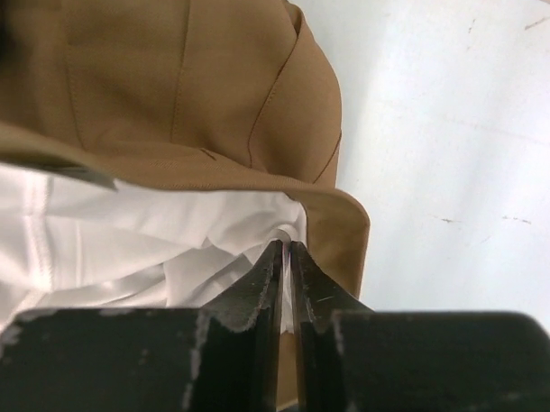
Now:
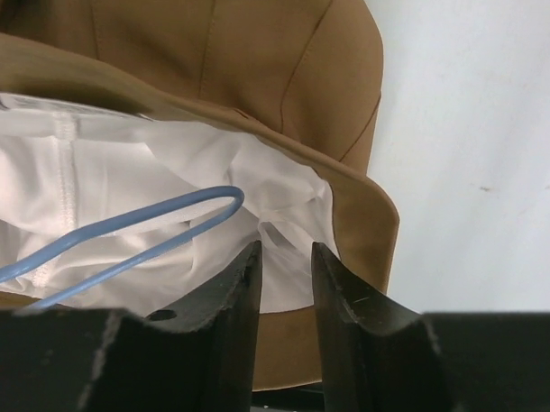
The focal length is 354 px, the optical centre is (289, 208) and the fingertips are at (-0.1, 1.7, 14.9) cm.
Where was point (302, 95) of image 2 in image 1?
[268, 134]
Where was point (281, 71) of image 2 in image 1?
[247, 114]
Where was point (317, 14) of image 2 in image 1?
[279, 63]
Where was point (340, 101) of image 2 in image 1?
[303, 139]
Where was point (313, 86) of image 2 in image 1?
[278, 126]
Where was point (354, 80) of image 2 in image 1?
[316, 119]
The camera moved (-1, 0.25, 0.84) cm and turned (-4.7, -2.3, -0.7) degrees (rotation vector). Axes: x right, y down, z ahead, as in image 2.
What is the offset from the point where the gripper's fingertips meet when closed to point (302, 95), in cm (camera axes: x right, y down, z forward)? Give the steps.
In image 1: (268, 134)
Lens distortion: small
Corrected for the turn = (268, 134) rotated by (4.7, 2.3, 0.7) degrees = (283, 103)
Disparity in x = 283 - 302 = -19 px
Pixels from centre = 283 - 289 = -6 px
Depth = (focal length · move right - pixels from centre · move ahead) / disparity = (354 · (-1) - (-6) · 0.84) / (-19) = (-354 - (-5.04)) / (-19) = -348.96 / (-19) = 18.4 cm
Right of the camera = (x - centre x) · depth / focal length = (302 - 289) · 18.4 / 354 = 0.7 cm
Down from the camera = (y - centre y) · depth / focal length = (95 - 208) · 18.4 / 354 = -5.9 cm
Offset = (right, down, depth) - fingertips = (0.7, -5.9, 18.4) - (-0.1, 1.7, 14.9) = (0.8, -7.6, 3.5) cm
Is that point where the fingertips would close? no
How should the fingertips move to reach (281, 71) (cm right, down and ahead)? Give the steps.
In image 1: (247, 114)
Lens distortion: small
Corrected for the turn = (247, 114) rotated by (4.7, 2.3, 0.7) degrees = (262, 82)
Disparity in x = 262 - 281 = -19 px
Pixels from centre = 262 - 289 = -27 px
Depth = (focal length · move right - pixels from centre · move ahead) / disparity = (354 · (-1) - (-27) · 0.84) / (-19) = (-354 - (-22.68)) / (-19) = -331.32 / (-19) = 17.4 cm
Right of the camera = (x - centre x) · depth / focal length = (281 - 289) · 17.4 / 354 = -0.4 cm
Down from the camera = (y - centre y) · depth / focal length = (71 - 208) · 17.4 / 354 = -6.7 cm
Offset = (right, down, depth) - fingertips = (-0.4, -6.7, 17.4) - (-0.1, 1.7, 14.9) = (-0.3, -8.4, 2.5) cm
Is that point where the fingertips would close? no
